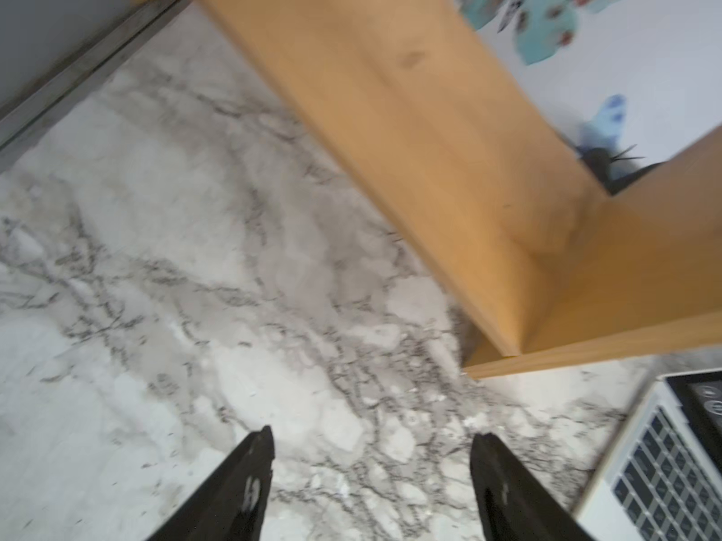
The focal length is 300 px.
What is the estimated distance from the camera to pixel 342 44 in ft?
0.635

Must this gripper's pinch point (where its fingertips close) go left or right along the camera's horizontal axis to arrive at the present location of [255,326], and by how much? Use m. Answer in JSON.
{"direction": "left", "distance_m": 0.076}

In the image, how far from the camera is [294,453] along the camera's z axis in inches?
7.88

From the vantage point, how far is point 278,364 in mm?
211

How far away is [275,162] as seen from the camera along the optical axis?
0.814 ft

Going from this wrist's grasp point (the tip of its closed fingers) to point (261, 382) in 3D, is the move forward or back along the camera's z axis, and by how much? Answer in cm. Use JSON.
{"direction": "forward", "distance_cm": 11.1}

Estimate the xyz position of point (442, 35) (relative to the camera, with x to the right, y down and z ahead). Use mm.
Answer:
(60, -160, 222)

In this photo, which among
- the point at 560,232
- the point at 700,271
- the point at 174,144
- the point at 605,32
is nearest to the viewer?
the point at 700,271

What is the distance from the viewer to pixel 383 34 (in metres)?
0.205

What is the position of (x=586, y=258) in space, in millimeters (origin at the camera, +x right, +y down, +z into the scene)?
(146, -7, 191)

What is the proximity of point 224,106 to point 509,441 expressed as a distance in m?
0.345

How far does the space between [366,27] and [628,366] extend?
0.375m

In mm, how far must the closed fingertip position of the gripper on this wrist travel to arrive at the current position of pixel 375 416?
135

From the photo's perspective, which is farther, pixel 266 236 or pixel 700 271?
pixel 266 236

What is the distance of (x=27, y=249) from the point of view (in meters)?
0.187

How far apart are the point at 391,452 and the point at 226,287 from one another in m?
0.161

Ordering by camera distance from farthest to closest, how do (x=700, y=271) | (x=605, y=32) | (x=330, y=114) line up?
(x=605, y=32) → (x=330, y=114) → (x=700, y=271)

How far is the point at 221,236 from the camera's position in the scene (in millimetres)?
221

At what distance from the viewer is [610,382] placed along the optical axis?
0.288 metres

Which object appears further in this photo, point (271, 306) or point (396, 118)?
point (271, 306)

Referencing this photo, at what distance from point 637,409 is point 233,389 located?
1.208ft

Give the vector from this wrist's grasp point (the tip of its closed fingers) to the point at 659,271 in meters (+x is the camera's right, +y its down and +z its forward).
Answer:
(0.125, -0.052, 0.031)

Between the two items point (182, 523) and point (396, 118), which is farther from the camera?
point (396, 118)

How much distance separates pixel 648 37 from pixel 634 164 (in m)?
0.129

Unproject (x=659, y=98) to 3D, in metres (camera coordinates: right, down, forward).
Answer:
(0.297, -0.160, 0.294)

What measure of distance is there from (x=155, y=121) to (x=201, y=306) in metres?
0.134

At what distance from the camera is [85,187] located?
8.05 inches
